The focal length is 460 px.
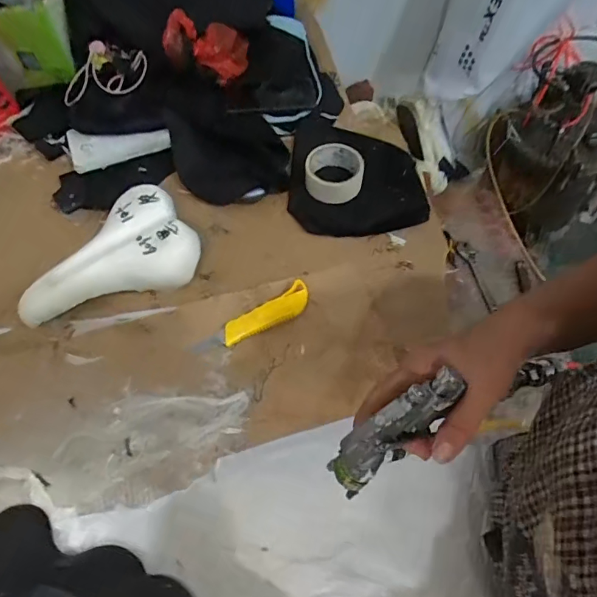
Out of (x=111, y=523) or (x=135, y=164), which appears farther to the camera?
(x=135, y=164)

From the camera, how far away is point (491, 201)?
161.0 cm

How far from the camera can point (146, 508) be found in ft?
1.735

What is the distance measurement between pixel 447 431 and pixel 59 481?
0.462 m

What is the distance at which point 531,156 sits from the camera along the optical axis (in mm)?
1450

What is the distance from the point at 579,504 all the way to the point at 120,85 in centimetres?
86.1

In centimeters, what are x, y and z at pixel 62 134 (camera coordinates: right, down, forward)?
(-41.0, -28.5, 79.4)

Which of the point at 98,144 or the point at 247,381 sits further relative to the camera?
the point at 98,144

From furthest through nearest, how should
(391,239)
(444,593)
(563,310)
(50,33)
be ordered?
1. (50,33)
2. (391,239)
3. (444,593)
4. (563,310)

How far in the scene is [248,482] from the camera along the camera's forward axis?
548mm

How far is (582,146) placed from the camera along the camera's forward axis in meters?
1.422

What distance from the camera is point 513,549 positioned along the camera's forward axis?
33.1 cm

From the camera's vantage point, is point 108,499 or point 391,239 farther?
point 391,239

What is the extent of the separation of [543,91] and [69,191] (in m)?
1.394

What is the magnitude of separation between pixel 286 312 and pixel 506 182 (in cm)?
119.2

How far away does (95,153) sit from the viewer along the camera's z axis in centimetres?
75.3

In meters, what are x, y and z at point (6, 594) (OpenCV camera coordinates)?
(-0.273, 0.277, 0.427)

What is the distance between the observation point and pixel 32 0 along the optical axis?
746 millimetres

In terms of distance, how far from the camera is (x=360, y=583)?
0.494 metres

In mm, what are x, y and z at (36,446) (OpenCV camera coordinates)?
(-320, 181, 556)

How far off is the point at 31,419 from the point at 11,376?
0.228 ft

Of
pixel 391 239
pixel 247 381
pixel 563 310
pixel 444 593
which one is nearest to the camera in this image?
pixel 563 310

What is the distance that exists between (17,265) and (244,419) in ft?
1.392
